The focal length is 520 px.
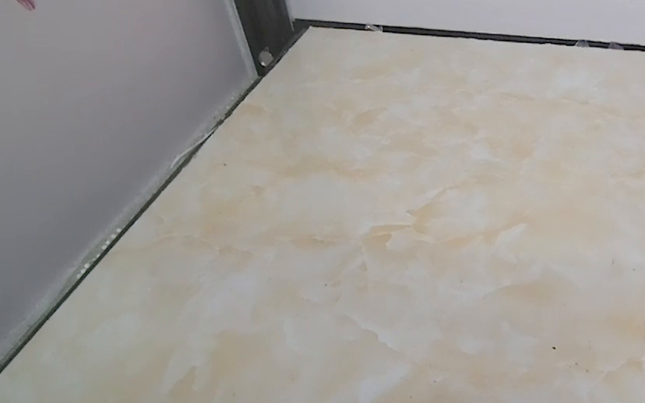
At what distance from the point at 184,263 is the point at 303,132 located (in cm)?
11.1

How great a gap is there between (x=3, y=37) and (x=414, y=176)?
21.6cm

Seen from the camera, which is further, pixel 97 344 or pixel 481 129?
pixel 481 129

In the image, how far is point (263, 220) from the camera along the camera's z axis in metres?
0.291

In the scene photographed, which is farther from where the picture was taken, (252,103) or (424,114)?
(252,103)

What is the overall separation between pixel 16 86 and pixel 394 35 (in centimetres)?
24.1

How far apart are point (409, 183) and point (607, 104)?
14.3cm

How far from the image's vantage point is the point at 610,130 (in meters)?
0.291

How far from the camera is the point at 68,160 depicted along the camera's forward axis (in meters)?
0.361

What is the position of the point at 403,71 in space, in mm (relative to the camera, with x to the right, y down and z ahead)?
(61, -86, 385)

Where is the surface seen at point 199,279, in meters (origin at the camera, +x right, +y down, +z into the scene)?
(-0.053, 0.036, 0.269)

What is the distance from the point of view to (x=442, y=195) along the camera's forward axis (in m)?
0.278

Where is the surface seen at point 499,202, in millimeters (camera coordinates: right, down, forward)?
(93, -1, 264)

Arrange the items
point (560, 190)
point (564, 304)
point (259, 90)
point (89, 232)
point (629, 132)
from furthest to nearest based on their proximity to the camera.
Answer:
point (259, 90), point (89, 232), point (629, 132), point (560, 190), point (564, 304)

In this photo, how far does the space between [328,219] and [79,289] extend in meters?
0.117

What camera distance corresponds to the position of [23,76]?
342 millimetres

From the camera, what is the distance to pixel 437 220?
0.264 meters

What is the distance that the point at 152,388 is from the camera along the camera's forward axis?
0.747 feet

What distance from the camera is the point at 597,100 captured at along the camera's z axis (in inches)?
12.40

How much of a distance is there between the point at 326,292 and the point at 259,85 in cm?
19.8

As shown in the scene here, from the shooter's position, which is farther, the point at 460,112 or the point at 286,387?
the point at 460,112

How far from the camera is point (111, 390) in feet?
0.760

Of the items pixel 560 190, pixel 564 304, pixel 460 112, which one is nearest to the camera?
pixel 564 304
